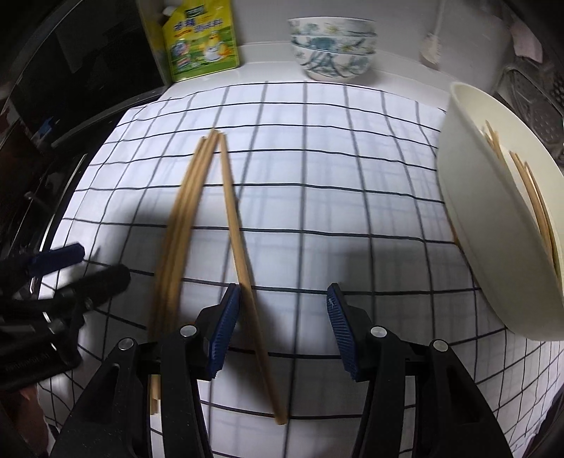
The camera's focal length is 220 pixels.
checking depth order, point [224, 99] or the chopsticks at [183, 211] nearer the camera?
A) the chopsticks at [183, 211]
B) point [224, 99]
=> A) the chopsticks at [183, 211]
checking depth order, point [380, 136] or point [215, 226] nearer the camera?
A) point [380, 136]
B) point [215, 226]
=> B) point [215, 226]
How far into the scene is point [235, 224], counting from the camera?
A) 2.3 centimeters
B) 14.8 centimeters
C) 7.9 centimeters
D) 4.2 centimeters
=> B) 14.8 centimeters
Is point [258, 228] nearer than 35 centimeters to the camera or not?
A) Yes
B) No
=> A) Yes
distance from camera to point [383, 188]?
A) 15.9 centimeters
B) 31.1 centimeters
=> A) 15.9 centimeters
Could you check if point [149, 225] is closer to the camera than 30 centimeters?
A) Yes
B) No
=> A) Yes
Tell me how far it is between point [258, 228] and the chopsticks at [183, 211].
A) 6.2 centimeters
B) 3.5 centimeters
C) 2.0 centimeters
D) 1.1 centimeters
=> A) 6.2 centimeters
